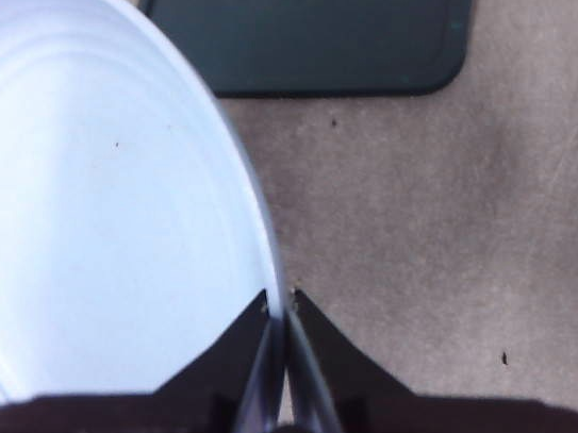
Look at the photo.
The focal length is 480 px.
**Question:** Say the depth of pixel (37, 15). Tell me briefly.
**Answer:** I'd estimate 155 mm.

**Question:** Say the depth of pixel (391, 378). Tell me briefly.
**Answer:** Roughly 87 mm from the viewpoint.

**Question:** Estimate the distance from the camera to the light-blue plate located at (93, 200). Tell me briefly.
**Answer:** Its depth is about 178 mm.

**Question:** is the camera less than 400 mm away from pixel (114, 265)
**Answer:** Yes

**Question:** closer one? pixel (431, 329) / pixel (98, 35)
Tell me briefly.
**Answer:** I'd say pixel (98, 35).

